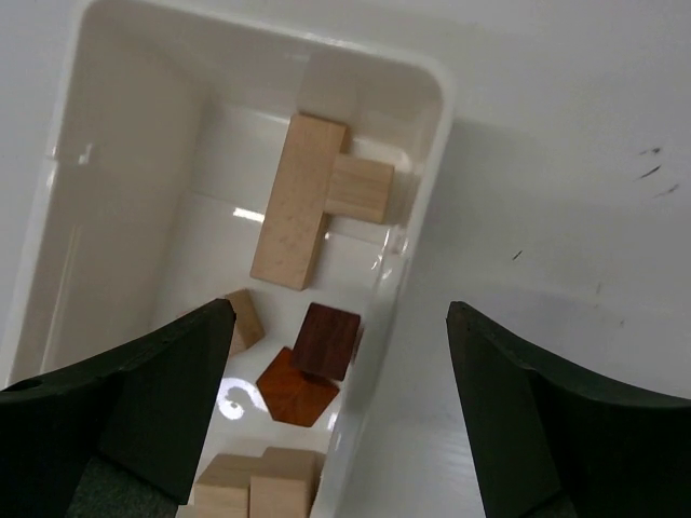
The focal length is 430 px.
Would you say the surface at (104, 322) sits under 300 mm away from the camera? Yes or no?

yes

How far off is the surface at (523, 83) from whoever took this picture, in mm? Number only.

224

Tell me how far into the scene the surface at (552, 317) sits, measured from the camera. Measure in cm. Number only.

23.0

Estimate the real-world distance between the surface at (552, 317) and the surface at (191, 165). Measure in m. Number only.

0.221

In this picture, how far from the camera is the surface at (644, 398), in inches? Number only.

2.6

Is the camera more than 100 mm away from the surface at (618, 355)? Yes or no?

yes

